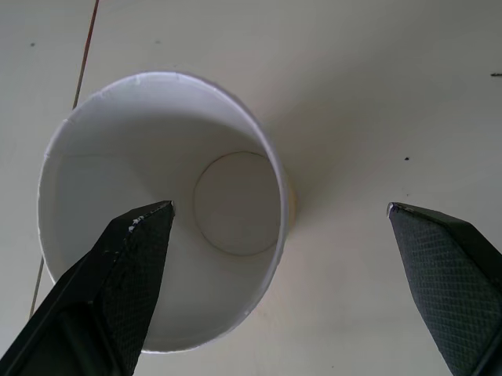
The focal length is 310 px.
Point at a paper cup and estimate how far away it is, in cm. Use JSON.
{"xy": [215, 168], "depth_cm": 16.9}
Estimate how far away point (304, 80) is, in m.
0.16
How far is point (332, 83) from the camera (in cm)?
15.6
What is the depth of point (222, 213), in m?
0.17
